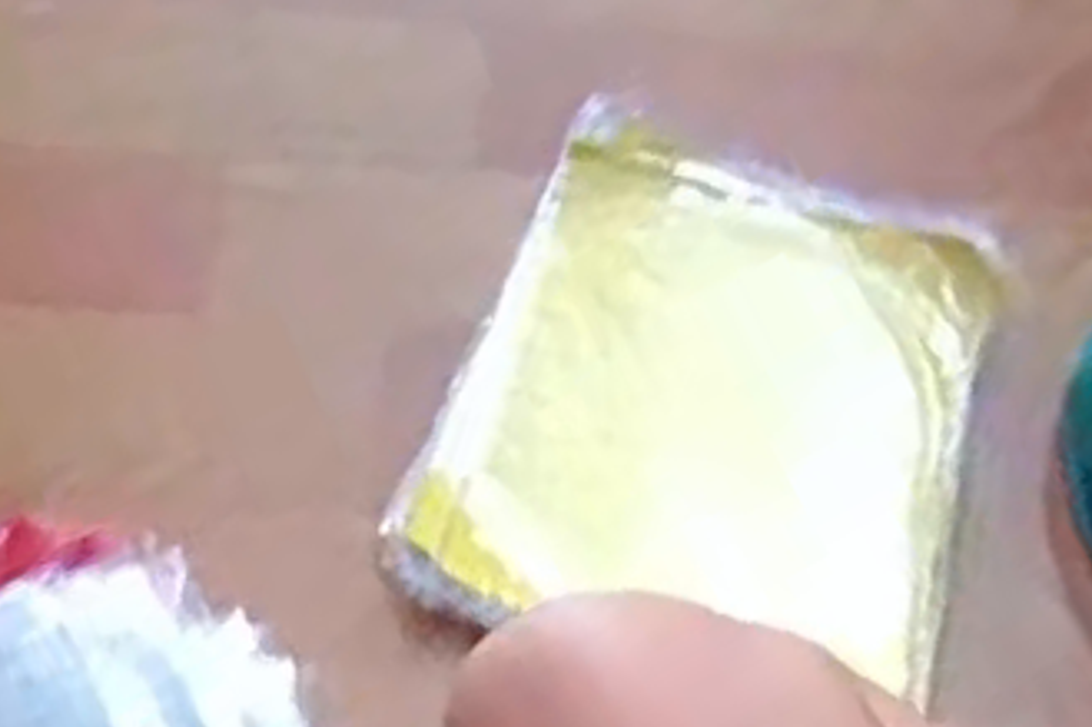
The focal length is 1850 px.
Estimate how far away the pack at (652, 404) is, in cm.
73.5
